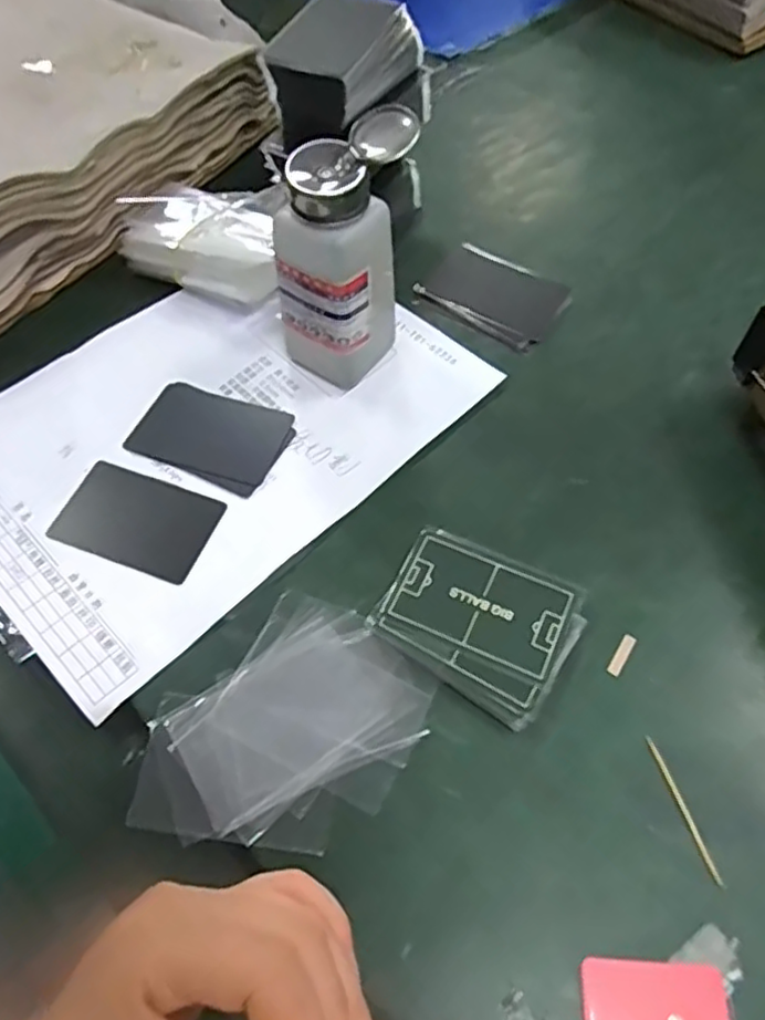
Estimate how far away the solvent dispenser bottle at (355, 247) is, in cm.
39.7
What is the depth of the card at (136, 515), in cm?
39.2
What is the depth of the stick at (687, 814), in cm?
30.7
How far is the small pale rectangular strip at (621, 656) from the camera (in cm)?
34.5
